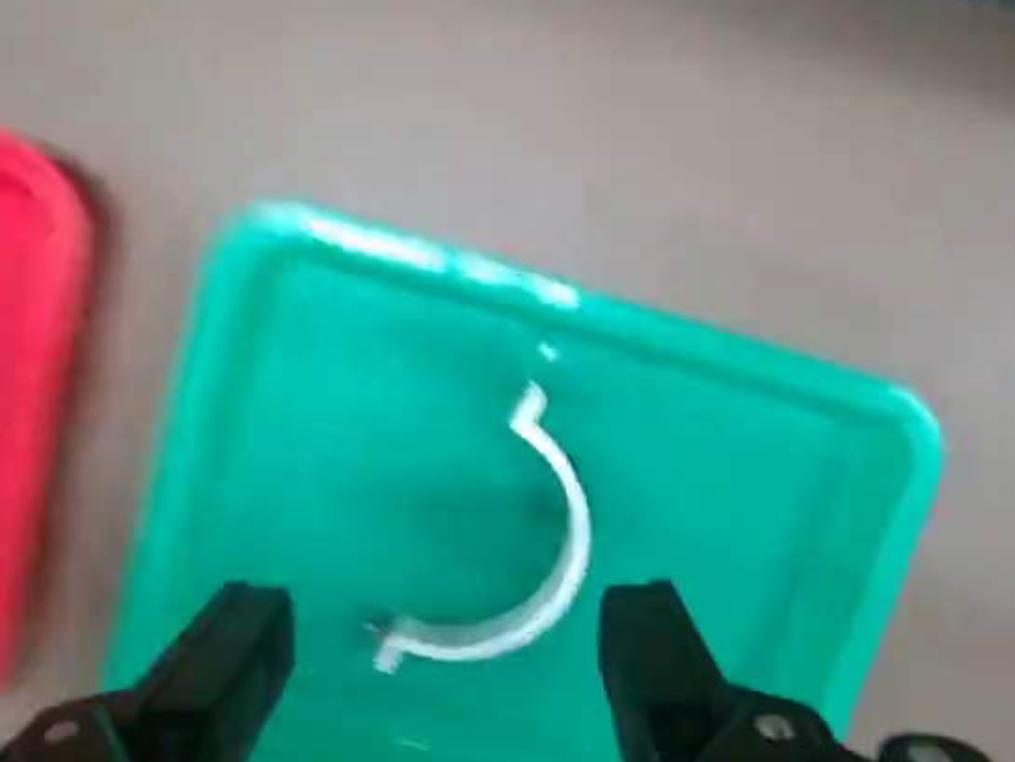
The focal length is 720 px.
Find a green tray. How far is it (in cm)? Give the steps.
Location: (790, 440)
Opposite edges: (162, 452), (870, 666)
Apparent size = sqrt((870 - 162)**2 + (666 - 452)**2) = 740 px
Actual size ~ 32.9 cm
Depth = focal length * actual size / apparent size = 720 * 32.9 / 740 = 32.0 cm
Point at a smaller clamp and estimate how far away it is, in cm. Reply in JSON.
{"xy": [578, 533], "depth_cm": 32.9}
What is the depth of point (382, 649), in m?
0.34
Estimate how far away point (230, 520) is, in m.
0.34
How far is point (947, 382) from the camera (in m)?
0.34
